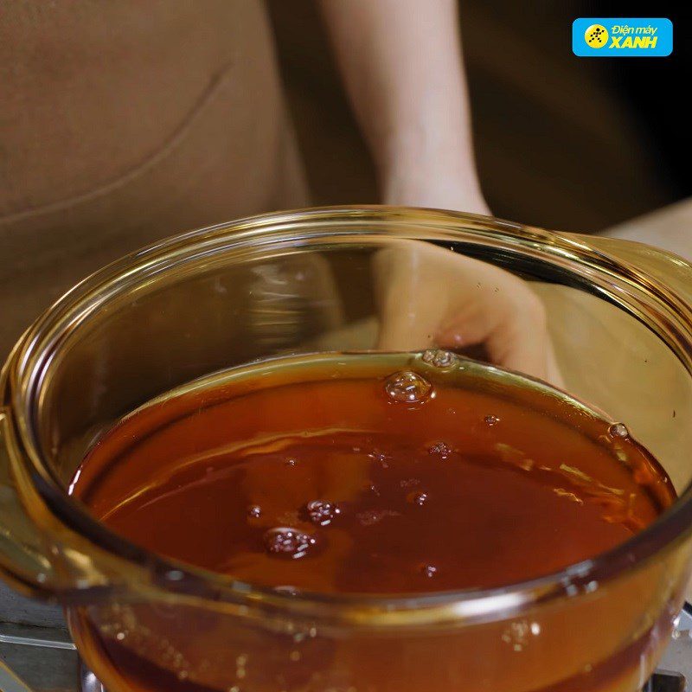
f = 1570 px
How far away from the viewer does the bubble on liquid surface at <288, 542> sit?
48.2 cm

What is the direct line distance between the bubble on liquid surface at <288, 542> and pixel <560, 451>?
10.6 cm

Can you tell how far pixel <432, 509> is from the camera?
49.5 cm

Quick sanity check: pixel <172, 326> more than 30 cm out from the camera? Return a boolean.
true

